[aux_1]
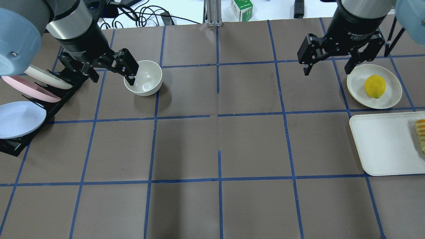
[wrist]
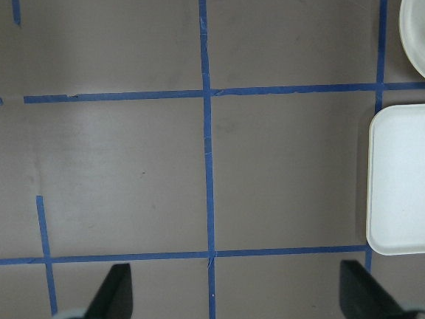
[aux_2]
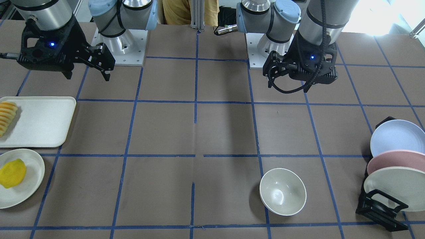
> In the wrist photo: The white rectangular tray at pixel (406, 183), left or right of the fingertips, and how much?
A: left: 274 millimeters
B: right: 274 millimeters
B
